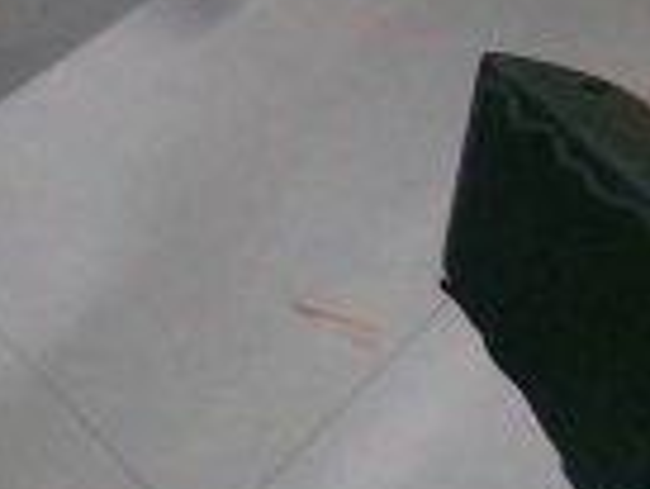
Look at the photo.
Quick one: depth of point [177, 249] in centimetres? 16.4 centimetres.
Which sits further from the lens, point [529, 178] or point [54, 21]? Point [54, 21].
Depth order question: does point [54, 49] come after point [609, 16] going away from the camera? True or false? False.
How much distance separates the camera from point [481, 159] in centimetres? 10.7 centimetres.
